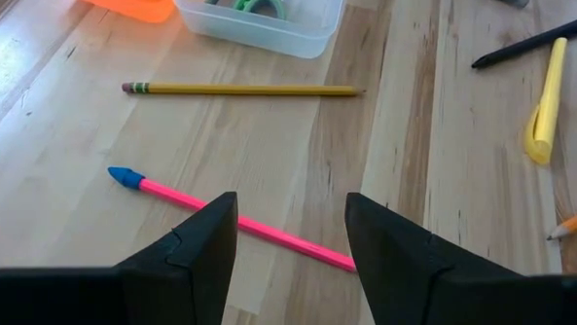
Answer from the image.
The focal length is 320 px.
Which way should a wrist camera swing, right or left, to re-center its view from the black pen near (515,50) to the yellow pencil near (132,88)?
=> Left
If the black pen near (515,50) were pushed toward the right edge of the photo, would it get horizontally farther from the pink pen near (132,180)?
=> Yes
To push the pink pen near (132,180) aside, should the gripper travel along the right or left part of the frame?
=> Left
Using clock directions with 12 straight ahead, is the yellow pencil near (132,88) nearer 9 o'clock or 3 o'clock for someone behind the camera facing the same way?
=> 9 o'clock
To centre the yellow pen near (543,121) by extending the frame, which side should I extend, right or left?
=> Right
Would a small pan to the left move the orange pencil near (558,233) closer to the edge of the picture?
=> Yes
